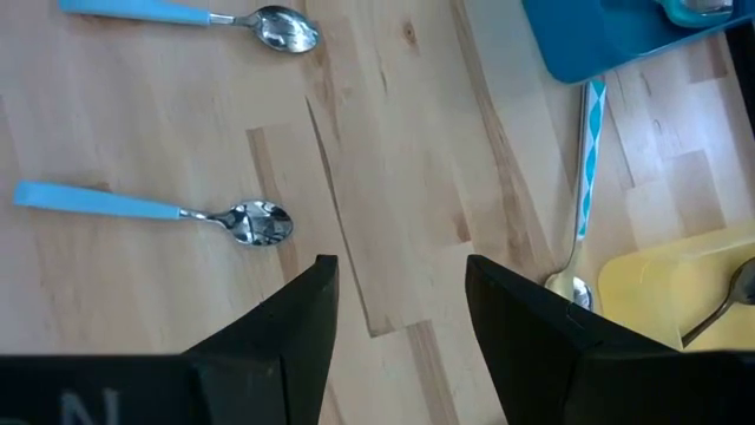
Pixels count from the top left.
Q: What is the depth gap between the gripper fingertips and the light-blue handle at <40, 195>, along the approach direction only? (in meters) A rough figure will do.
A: 0.11 meters
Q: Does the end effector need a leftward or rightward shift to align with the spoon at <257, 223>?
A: left
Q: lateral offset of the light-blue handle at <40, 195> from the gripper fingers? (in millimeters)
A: left by 204 millimeters
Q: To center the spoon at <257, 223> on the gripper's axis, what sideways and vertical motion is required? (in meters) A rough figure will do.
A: left by 0.08 meters / down by 0.04 meters
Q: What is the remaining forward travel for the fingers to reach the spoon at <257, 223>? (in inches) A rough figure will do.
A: 5 inches
